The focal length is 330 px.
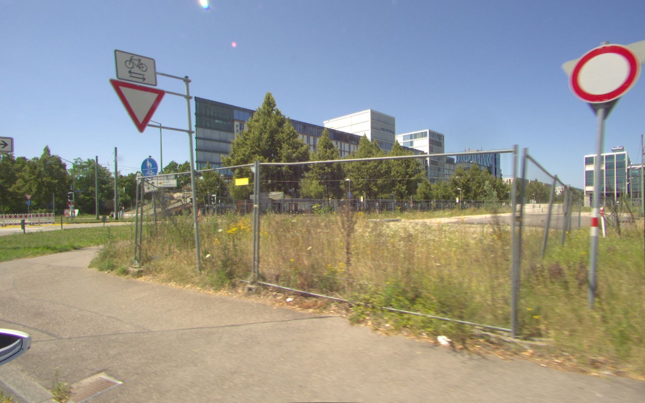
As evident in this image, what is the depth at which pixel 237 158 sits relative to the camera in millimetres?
35835

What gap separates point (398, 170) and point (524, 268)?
5381 cm

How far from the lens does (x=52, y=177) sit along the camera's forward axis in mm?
57825

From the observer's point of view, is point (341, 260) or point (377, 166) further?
point (377, 166)

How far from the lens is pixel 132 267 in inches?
271

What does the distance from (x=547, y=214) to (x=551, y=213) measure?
38.8 inches

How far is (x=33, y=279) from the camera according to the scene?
6.72 meters

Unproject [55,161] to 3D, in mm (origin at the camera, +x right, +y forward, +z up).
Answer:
(-46669, 57647, 7759)

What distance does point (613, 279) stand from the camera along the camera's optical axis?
440 centimetres

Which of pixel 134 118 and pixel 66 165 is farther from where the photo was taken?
pixel 66 165

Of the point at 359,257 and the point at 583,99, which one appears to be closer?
the point at 583,99

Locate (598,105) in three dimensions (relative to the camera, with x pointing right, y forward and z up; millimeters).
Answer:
(2982, 3574, 1059)

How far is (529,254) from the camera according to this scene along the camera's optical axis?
20.3 ft

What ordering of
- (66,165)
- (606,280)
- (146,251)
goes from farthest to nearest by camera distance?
(66,165), (146,251), (606,280)

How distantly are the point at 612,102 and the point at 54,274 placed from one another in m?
10.1

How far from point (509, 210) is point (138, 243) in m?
7.13

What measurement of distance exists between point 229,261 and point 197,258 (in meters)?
0.77

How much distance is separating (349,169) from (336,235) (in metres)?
48.0

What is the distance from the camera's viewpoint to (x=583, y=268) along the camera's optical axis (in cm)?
520

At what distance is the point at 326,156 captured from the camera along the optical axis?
46.4 m

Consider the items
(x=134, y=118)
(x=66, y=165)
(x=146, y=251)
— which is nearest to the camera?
(x=134, y=118)

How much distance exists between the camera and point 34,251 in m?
11.5

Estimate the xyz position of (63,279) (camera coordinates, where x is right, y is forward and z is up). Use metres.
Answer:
(-5.17, 6.56, -1.39)
